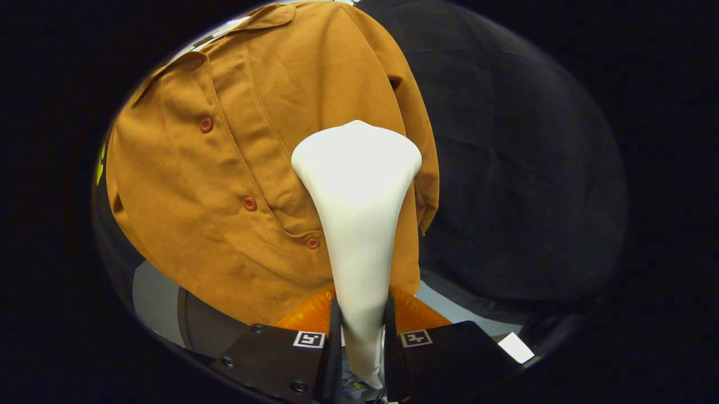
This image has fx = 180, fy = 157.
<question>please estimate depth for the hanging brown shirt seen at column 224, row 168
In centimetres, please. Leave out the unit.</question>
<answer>13.1</answer>
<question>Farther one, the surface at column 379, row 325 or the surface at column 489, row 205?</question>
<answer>surface at column 489, row 205</answer>
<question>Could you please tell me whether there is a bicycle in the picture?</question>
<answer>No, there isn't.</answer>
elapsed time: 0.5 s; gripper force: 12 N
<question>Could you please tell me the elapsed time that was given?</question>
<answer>0.5 s</answer>
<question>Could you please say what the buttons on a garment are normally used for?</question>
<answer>They are normally used to fasten the garment closed.</answer>
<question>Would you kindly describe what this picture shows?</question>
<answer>A gripper holds a smooth white object with a flared top in front of an orange-brown buttoned garment, with dark fabric to the right.</answer>
